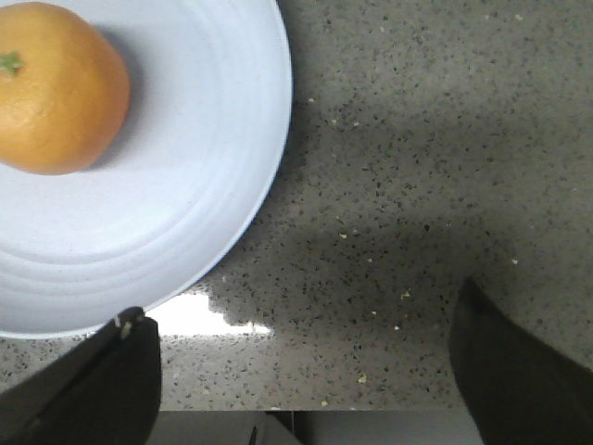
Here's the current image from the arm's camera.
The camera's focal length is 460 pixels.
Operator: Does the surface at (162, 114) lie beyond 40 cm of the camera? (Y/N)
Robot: N
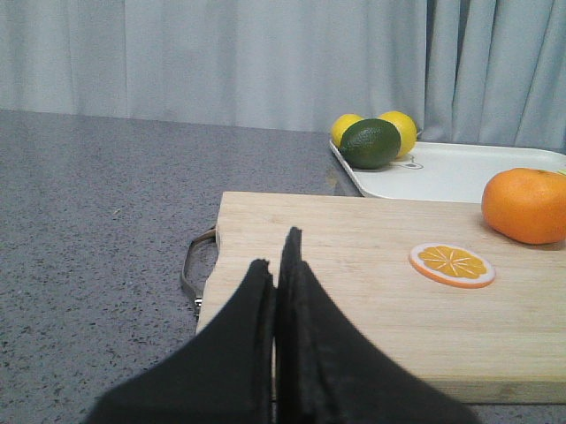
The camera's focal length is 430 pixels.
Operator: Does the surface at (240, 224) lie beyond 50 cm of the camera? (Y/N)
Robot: N
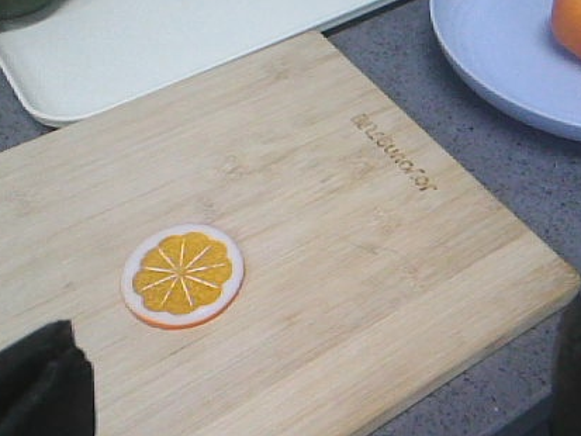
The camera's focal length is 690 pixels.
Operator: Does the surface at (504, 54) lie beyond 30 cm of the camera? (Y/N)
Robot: Y
